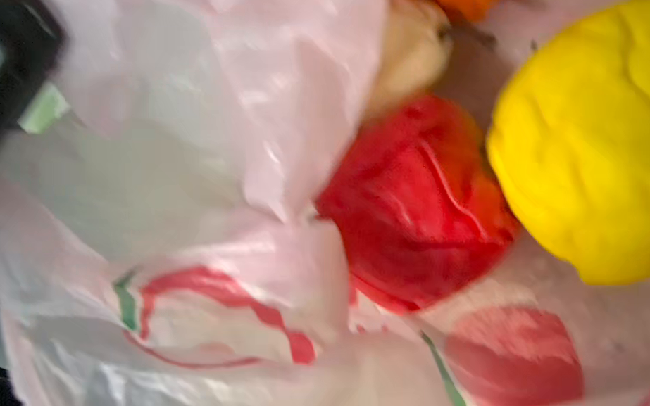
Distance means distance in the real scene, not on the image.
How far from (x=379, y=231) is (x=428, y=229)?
1.5cm

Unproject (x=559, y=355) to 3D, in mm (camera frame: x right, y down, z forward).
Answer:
(89, 54, 170)

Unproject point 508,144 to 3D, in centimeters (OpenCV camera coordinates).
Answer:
(5.4, -1.5, 13.3)

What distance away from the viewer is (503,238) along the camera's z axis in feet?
0.490

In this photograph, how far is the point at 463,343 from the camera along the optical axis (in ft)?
0.630

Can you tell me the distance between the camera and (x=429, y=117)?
157 millimetres

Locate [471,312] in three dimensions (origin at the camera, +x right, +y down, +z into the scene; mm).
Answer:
(61, 43, 190)

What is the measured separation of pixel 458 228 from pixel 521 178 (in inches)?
0.98

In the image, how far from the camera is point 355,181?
6.07 inches

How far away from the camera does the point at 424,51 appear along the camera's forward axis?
0.166 metres

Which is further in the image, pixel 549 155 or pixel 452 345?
pixel 452 345

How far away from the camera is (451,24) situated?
0.180m

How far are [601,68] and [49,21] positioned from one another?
14.2 cm

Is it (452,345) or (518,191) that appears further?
(452,345)

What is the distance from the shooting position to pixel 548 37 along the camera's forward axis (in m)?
0.175

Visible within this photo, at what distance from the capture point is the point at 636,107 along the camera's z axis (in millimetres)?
112

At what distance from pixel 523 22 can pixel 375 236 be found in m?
0.102

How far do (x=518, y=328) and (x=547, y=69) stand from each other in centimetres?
9.8

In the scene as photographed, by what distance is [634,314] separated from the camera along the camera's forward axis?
0.156 metres

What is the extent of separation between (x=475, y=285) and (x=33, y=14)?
0.167 m
